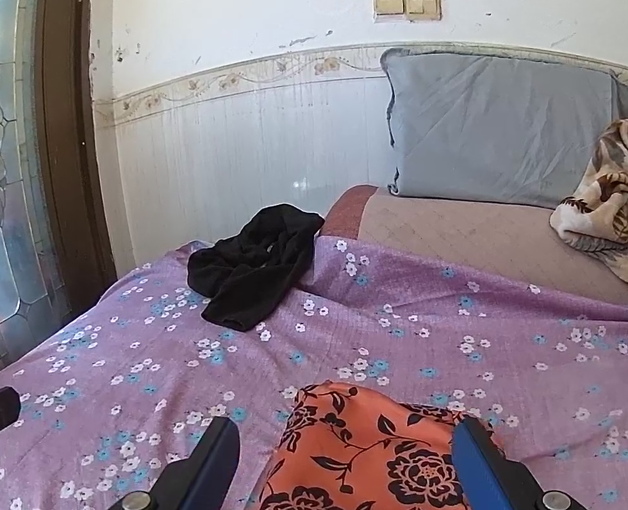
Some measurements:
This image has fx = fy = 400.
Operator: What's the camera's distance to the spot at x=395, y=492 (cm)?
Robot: 29.4 cm
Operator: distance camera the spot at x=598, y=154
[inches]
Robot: 26.8 in
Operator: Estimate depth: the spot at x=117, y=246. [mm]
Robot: 1312 mm
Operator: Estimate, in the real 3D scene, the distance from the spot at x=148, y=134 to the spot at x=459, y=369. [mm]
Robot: 1177 mm
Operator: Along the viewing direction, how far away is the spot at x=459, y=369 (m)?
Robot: 0.547 m
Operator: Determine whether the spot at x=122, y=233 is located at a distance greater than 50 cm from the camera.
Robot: Yes
